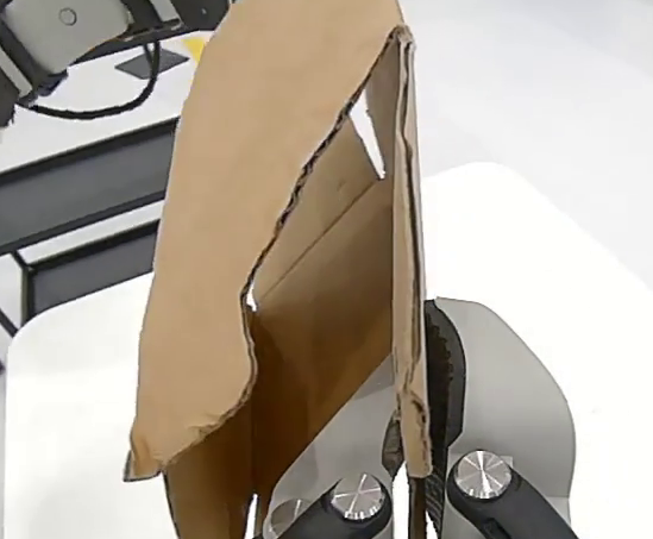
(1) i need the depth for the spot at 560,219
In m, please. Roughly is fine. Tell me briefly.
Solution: Around 0.61 meters.
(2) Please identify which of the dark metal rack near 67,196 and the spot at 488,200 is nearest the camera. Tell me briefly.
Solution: The spot at 488,200, by the look of it.
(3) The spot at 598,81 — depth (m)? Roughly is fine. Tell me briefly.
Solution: Around 2.22 meters.
